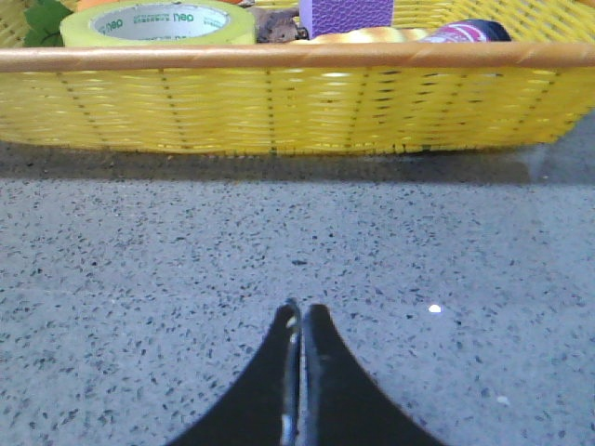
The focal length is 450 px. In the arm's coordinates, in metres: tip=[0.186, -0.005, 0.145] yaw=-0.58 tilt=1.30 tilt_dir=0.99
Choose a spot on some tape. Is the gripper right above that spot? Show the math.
Tape: at (159, 22)
Spot straight below the gripper: (306, 416)
Error right in the picture ≈ -0.090 m
Error up in the picture ≈ 0.251 m
Picture right, in the arm's axes = (cos(yaw), sin(yaw)) = (cos(-0.58), sin(-0.58)) = (0.836, -0.548)
Picture up, in the arm's axes = (-sin(yaw), cos(yaw)) = (0.548, 0.836)
Move = error right × picture right + error up × picture up = -0.090 × (0.836, -0.548) + 0.251 × (0.548, 0.836) = (0.062, 0.259) m
Target = tip + move = (0.186, -0.005) + (0.062, 0.259) = (0.248, 0.254) m
Length of the move = √(0.062² + 0.259²) = 0.266 m
Lined up (within 0.02 m)? 0.266 ≥ 0.02, so no
